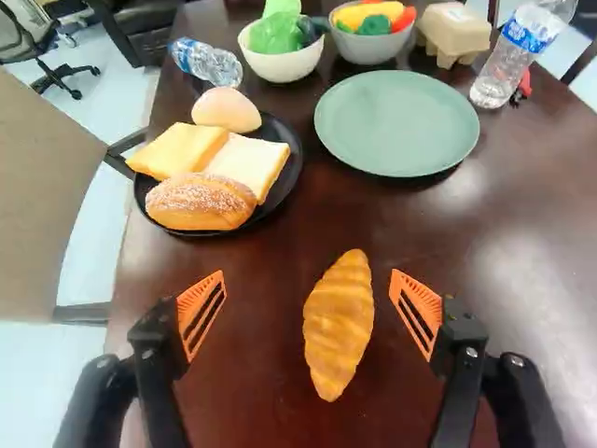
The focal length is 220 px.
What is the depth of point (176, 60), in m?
0.45
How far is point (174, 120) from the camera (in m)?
0.41
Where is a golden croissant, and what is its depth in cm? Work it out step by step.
Position in the image: (338, 322)
Edge pixels: (302, 325), (373, 325)
Size in the image = 373 − 302 = 71 px
Real size ≈ 6.7 cm
Distance from the camera = focal length × real size ÷ size in the image = 220 × 6.7 ÷ 71 = 20.8 cm
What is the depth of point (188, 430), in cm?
20.1
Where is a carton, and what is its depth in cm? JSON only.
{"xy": [454, 30], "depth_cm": 39.3}
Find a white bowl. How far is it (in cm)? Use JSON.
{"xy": [283, 65], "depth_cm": 40.2}
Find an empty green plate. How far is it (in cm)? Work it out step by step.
Position in the image: (396, 123)
Edge pixels: (313, 124), (479, 124)
Size in the image = 479 − 313 = 166 px
Real size ≈ 25.6 cm
Distance from the camera = focal length × real size ÷ size in the image = 220 × 25.6 ÷ 166 = 33.9 cm
